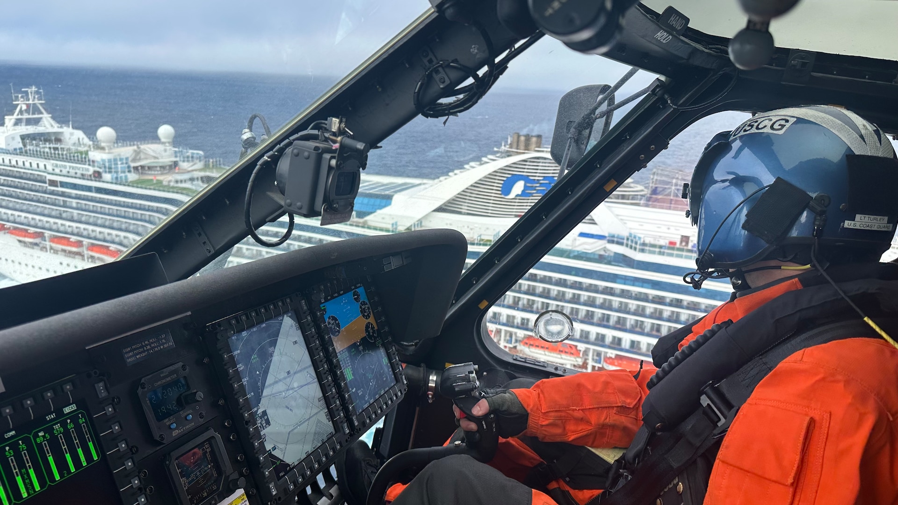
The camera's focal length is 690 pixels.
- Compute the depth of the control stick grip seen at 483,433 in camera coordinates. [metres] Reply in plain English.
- The estimated depth of the control stick grip seen at 483,433 from the camera is 1.323 m.
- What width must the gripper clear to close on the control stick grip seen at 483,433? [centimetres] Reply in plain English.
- For the control stick grip seen at 483,433, the width is 6.4 cm.
